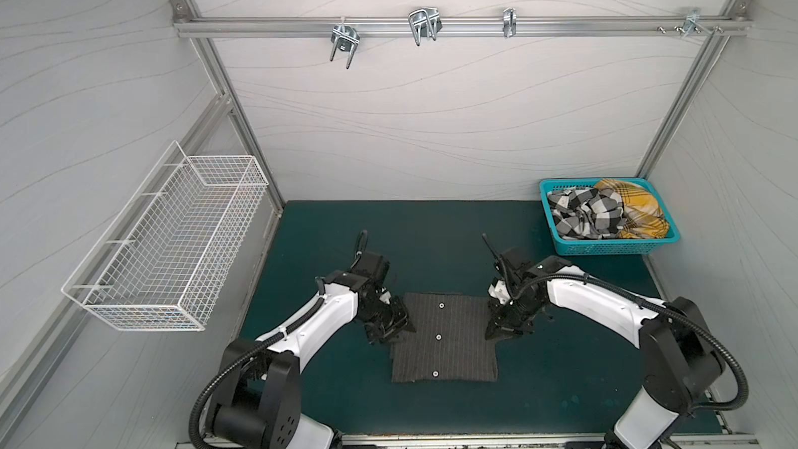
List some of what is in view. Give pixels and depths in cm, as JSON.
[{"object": "teal plastic laundry basket", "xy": [633, 247], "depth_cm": 105.9}, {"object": "yellow plaid shirt", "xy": [644, 219], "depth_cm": 105.5}, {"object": "black white checkered shirt", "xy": [579, 212], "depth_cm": 112.0}]
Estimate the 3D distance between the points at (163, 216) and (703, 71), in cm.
126.1
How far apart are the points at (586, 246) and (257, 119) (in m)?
0.997
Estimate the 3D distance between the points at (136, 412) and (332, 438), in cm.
36.7
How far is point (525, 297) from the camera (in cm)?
68.5
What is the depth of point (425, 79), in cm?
94.4
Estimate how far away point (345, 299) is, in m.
0.596
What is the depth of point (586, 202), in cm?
109.5
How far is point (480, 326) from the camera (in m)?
0.930
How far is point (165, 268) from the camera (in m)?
0.689
